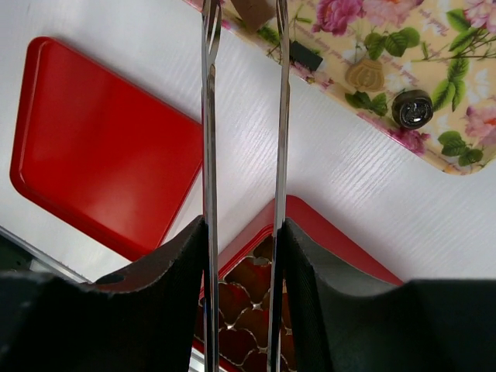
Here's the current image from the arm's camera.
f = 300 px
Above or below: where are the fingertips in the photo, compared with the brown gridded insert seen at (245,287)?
above
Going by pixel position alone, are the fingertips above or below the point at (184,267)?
above
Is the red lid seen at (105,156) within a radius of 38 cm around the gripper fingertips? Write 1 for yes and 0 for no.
1
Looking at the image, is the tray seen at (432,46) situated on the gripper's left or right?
right
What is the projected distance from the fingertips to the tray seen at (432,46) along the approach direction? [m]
0.131
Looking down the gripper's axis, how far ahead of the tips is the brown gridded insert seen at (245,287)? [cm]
2.9
